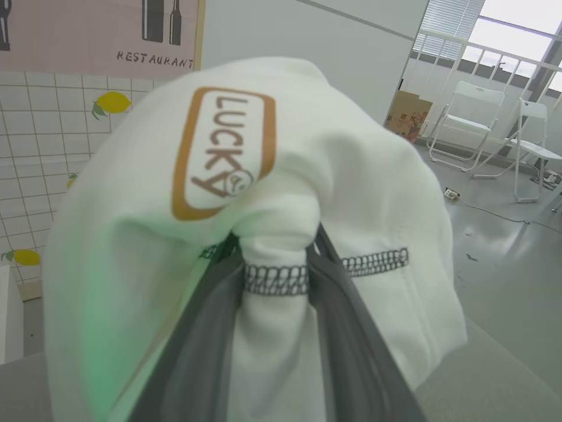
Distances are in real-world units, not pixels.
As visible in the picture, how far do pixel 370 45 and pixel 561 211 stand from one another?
2556mm

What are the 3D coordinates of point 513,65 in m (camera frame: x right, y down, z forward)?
(2.350, -1.475, 2.930)

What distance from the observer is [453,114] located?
2968 millimetres

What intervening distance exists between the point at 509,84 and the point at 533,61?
0.262 metres

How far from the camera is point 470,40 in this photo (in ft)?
9.537

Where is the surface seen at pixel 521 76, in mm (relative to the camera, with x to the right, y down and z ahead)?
(2441, -1367, 2947)

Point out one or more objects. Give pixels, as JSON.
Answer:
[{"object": "shirt", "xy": [348, 176]}]

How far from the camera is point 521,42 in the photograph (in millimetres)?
2831

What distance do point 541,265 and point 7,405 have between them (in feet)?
8.106

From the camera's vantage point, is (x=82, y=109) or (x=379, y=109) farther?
(x=379, y=109)

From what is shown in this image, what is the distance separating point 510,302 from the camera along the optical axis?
151.2cm

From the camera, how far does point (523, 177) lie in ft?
9.917

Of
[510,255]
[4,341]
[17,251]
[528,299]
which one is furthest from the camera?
[510,255]

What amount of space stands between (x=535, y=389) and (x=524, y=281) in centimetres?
153.0

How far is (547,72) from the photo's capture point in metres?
2.848

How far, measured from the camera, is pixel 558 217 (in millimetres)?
2561

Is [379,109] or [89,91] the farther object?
[379,109]

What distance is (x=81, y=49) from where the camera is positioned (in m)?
0.522
